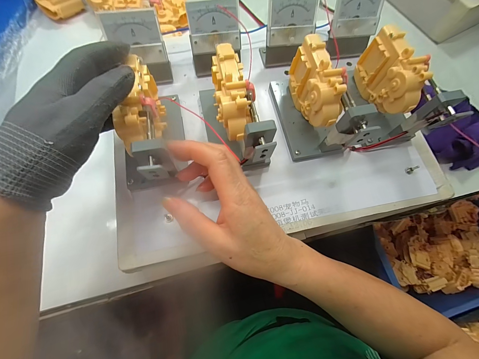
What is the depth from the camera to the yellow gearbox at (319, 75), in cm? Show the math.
Edge pixels: (317, 34), (317, 127)
Real span parallel to the image plane ≈ 10.9 cm
Span in pixels = 127 - 34 = 93 px
Focal length ≈ 220 px
Depth = focal length · real span / span in pixels = 220 · 10.9 / 93 = 25.8 cm
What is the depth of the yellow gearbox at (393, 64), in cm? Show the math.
Edge pixels: (405, 34), (359, 94)
Real span parallel to the image plane ≈ 9.0 cm
Span in pixels = √((405 - 359)² + (94 - 34)²) = 76 px
Depth = focal length · real span / span in pixels = 220 · 9.0 / 76 = 26.1 cm
